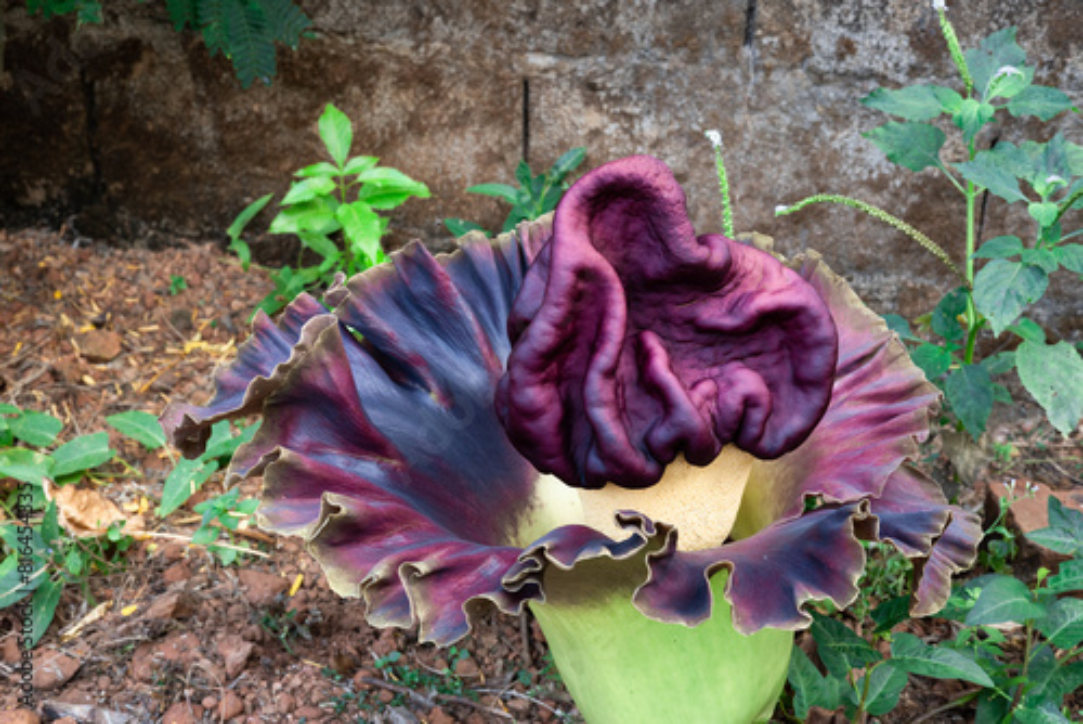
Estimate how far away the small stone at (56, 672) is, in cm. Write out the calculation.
Opposite edges: (31, 670), (78, 670)
Physical size ~ 9.8 cm
Apparent size = 78 - 31 = 47 px
Focal length ~ 1040 px
Depth = focal length * physical size / apparent size = 1040 * 9.8 / 47 = 216.9 cm
